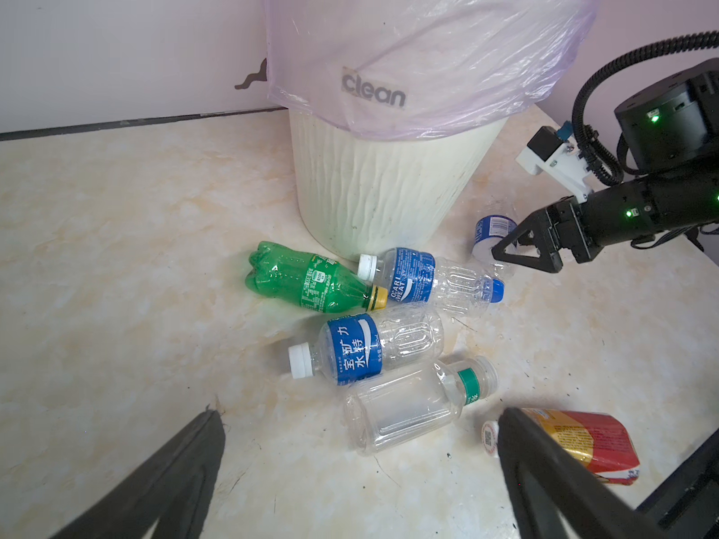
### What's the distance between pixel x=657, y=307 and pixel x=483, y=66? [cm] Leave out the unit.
48.9

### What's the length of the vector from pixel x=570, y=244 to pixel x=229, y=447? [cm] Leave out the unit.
39.3

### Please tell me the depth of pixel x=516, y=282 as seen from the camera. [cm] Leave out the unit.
44.3

